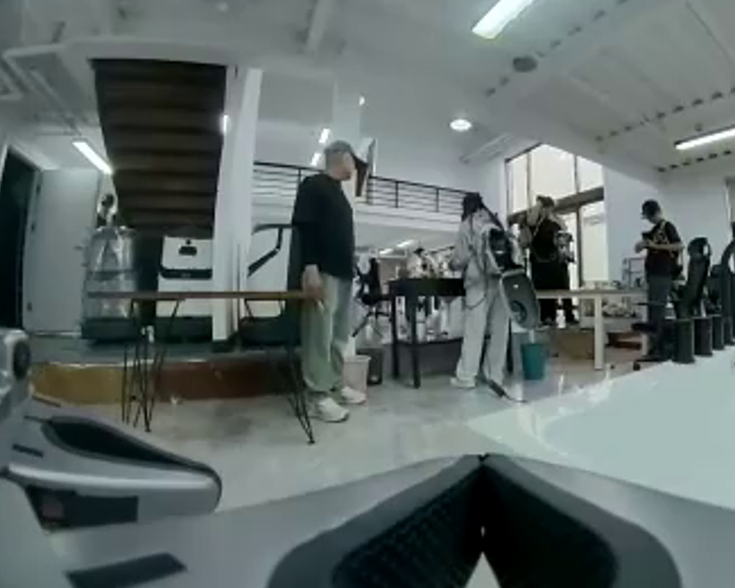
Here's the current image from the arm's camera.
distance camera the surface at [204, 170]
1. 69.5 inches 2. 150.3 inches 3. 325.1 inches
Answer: 2.
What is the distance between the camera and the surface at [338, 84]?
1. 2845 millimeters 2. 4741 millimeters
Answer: 1.
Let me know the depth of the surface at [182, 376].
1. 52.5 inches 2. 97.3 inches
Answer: 2.
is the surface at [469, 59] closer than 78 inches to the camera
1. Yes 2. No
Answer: 2.
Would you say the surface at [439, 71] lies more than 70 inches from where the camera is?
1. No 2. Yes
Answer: 2.
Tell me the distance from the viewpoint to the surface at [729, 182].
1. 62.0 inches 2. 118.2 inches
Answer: 2.
